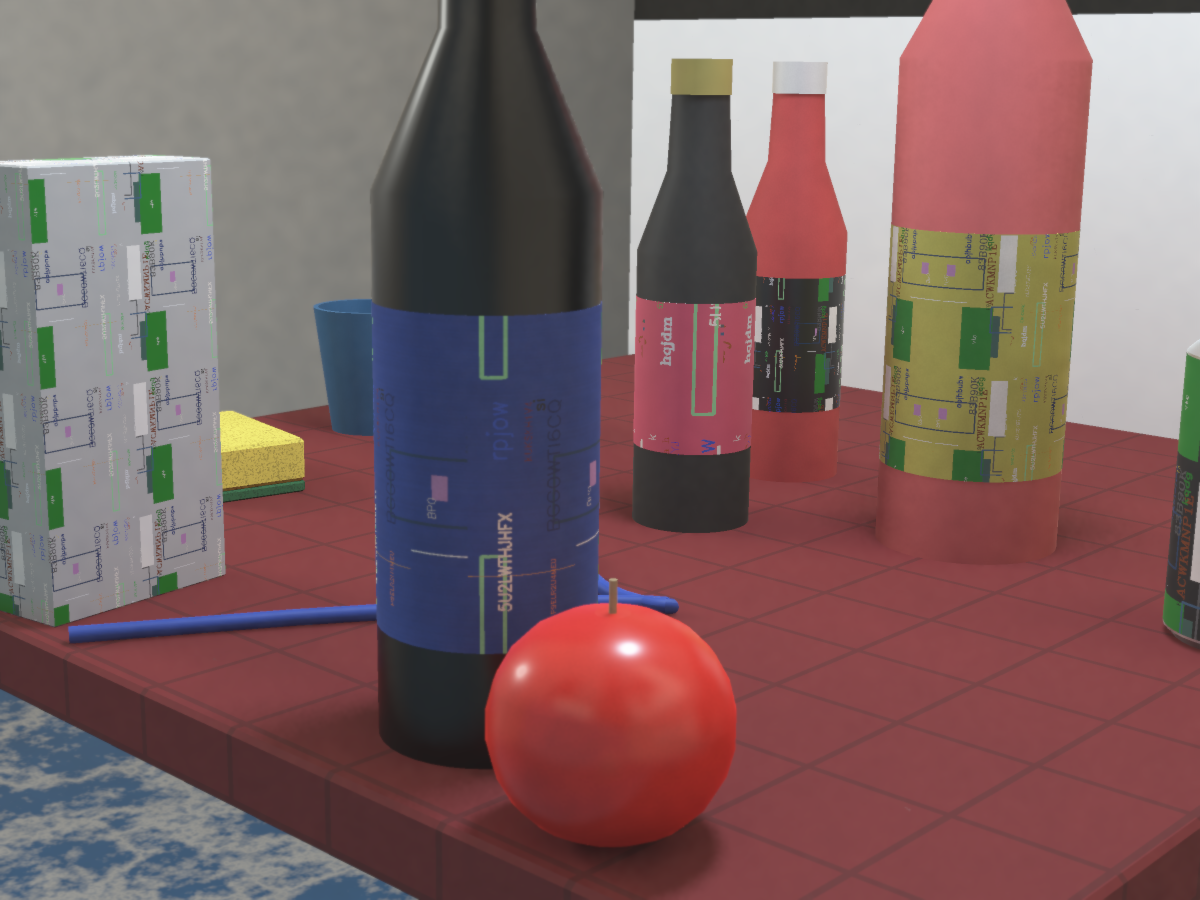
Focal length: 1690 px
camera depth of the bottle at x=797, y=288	0.927 meters.
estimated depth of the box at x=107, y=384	0.693 meters.
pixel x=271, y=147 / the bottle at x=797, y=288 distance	3.100 meters.
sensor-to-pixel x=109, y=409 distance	0.695 meters.
